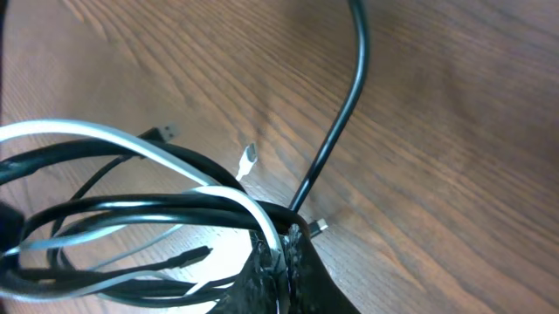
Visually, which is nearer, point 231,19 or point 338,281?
point 338,281

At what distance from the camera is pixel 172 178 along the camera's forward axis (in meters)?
0.308

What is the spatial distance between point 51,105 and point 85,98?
2.61 inches

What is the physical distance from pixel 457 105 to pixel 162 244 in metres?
0.307

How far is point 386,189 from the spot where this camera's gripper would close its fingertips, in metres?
0.165

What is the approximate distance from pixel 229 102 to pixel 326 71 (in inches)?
4.04

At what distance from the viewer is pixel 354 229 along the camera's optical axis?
9.36 inches

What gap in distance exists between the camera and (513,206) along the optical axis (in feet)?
0.664

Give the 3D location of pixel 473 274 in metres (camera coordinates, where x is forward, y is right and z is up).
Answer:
(0.206, 0.144, -0.087)

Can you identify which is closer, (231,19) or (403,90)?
(403,90)

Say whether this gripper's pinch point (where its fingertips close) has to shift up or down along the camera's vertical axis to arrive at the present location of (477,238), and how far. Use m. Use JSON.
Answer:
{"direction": "down", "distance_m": 0.027}

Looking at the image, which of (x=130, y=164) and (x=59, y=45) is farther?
(x=59, y=45)

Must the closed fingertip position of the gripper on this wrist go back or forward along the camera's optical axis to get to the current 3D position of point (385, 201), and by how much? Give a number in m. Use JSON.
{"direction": "forward", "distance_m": 0.137}

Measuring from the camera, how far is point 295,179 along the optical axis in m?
0.260

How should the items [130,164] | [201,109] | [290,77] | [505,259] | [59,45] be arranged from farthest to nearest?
[59,45]
[130,164]
[201,109]
[290,77]
[505,259]

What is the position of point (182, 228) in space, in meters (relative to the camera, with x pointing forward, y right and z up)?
(0.296, -0.099, -0.077)

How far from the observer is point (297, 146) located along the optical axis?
0.263 m

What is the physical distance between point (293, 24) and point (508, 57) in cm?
18.2

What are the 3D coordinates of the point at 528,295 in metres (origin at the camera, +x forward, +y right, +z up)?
(0.194, 0.173, -0.096)

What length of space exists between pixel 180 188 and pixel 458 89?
27.4cm

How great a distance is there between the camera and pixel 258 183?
0.272 metres

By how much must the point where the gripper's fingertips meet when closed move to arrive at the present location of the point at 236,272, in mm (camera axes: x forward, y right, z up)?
(175, -39, -77)

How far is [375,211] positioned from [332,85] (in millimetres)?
117

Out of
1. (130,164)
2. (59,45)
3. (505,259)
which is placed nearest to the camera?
(505,259)

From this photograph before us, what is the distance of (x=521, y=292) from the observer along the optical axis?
0.641 ft

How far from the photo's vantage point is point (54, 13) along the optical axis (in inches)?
16.38

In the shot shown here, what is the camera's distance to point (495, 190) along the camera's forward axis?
207 millimetres
